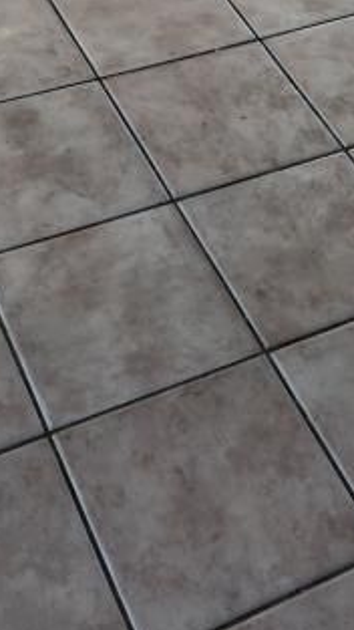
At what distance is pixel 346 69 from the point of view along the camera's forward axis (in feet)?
6.97

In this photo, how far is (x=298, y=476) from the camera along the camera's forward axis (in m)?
1.55

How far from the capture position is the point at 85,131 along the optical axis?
6.51 ft

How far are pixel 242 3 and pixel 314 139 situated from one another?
431 mm

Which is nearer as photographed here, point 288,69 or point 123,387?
point 123,387

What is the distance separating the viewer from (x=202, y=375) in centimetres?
166

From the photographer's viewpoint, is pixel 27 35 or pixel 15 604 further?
pixel 27 35

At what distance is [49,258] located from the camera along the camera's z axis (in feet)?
5.88

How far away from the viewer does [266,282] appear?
5.81 ft

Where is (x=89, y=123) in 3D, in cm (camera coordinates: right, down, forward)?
(-16, -34, 200)

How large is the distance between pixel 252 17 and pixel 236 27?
0.05 meters

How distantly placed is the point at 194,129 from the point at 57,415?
0.64 meters

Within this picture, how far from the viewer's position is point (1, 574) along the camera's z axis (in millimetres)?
1451

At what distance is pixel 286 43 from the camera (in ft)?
7.13

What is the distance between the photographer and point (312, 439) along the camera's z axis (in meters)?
1.59

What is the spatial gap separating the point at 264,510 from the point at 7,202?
0.69 m

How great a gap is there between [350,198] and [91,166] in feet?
1.46

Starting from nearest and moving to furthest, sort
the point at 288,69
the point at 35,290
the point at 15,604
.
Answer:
the point at 15,604
the point at 35,290
the point at 288,69

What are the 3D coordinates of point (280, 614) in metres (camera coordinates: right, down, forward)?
(0.13, 0.37, 1.43)

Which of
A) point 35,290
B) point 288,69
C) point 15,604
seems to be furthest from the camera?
point 288,69

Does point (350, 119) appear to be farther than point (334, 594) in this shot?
Yes

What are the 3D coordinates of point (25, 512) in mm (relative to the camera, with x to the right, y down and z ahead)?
(-195, 253, 1506)

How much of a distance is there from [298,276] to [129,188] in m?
0.33
